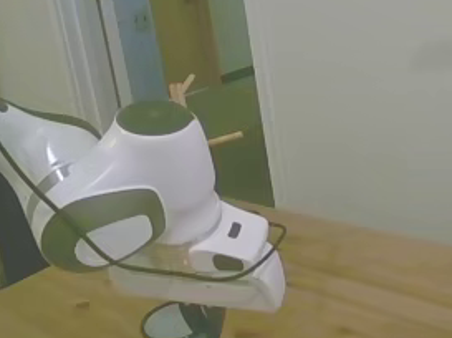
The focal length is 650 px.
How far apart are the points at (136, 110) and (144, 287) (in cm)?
24.0
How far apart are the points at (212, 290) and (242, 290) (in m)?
0.036
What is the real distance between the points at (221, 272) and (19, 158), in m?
0.231
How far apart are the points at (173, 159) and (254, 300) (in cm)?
21.1
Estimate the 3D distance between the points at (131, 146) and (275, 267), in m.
0.217
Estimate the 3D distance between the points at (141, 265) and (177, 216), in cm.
13.1
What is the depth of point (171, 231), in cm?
63.4
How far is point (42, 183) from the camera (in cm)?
59.1
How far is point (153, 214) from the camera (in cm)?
59.0
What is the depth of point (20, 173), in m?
0.627
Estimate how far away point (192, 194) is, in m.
0.618
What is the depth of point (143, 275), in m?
0.725
